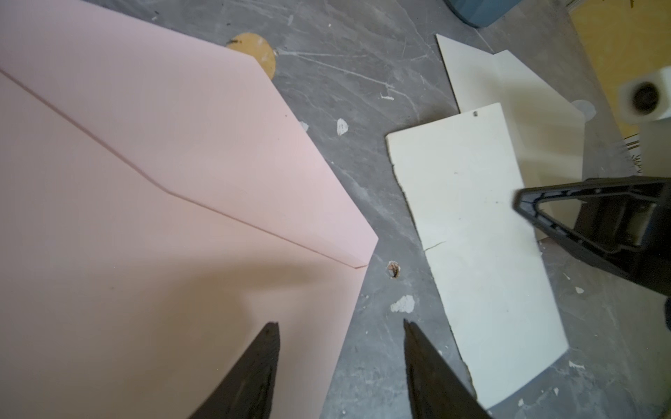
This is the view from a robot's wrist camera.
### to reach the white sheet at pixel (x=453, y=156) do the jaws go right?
yes

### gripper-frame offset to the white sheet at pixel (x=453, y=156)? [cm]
9.1 centimetres right, 3.6 centimetres up and 11.8 centimetres forward

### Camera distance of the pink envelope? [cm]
10.9 centimetres

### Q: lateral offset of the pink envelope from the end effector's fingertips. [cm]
7.1 centimetres left

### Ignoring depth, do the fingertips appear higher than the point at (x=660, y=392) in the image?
yes

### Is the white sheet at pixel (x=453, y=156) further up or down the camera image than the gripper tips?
up

